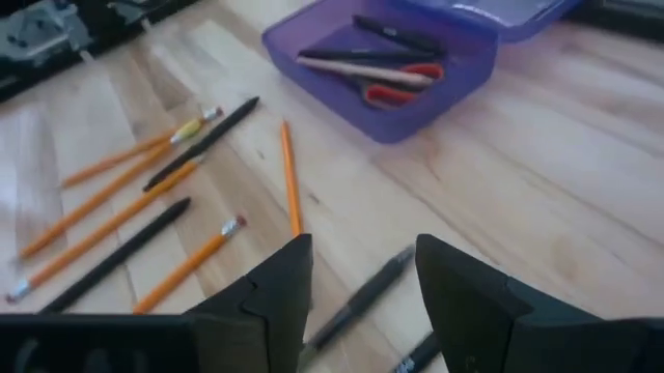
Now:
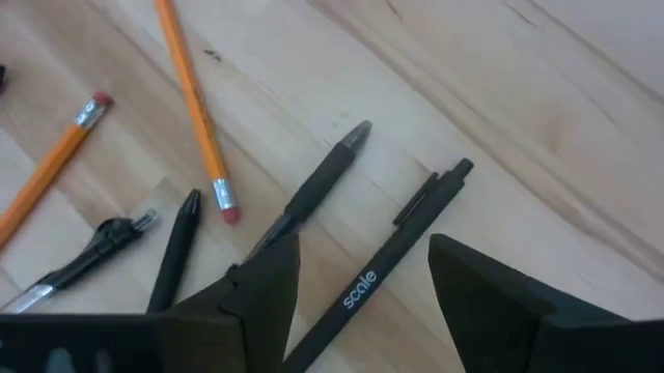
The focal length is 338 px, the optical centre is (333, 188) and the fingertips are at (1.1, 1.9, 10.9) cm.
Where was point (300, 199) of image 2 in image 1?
[359, 296]
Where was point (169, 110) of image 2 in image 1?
[279, 230]
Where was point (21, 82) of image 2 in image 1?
[196, 209]
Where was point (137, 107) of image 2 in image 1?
[259, 228]
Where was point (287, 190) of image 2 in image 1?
[350, 290]
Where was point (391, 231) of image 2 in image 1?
[429, 332]
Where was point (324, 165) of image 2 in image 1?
[379, 274]
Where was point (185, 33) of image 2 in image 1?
[298, 181]
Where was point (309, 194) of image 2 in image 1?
[367, 293]
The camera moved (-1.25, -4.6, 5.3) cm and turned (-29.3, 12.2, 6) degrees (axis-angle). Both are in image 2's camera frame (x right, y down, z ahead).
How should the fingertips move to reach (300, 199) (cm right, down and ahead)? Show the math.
Match in image 1: (359, 296)
Lens distortion: small
Corrected for the turn = (359, 296) rotated by (29.3, -12.2, -6) degrees = (287, 119)
Parallax in y = 119 - 199 = -80 px
Pixels from centre = 119 - 188 = -69 px
Depth = (focal length * move down - pixels from centre * move ahead) / parallax = (338 * (-4.6) - (-69) * 5.3) / (-80) = (-1554.8 - (-365.7)) / (-80) = -1189.1 / (-80) = 14.9 cm
Right of the camera = (x - centre x) * depth / focal length = (300 - 333) * 14.9 / 338 = -1.5 cm
Down from the camera = (y - centre y) * depth / focal length = (199 - 188) * 14.9 / 338 = 0.5 cm
From the fingertips = (right, down, depth) - fingertips = (-1.5, 0.5, 14.9) - (1.1, 1.9, 10.9) = (-2.6, -1.4, 4.0) cm
Between the fingers? no
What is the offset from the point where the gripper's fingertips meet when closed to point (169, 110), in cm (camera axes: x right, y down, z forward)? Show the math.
Match in image 1: (279, 230)
Lens distortion: small
Corrected for the turn = (279, 230) rotated by (29.3, -12.2, -6) degrees = (189, 57)
Parallax in y = 57 - 110 = -53 px
Pixels from centre = 57 - 188 = -131 px
Depth = (focal length * move down - pixels from centre * move ahead) / parallax = (338 * (-4.6) - (-131) * 5.3) / (-53) = (-1554.8 - (-694.3)) / (-53) = -860.5 / (-53) = 16.2 cm
Right of the camera = (x - centre x) * depth / focal length = (169 - 333) * 16.2 / 338 = -7.9 cm
Down from the camera = (y - centre y) * depth / focal length = (110 - 188) * 16.2 / 338 = -3.7 cm
From the fingertips = (right, down, depth) - fingertips = (-7.9, -3.7, 16.2) - (1.1, 1.9, 10.9) = (-9.0, -5.6, 5.3) cm
Between the fingers? no
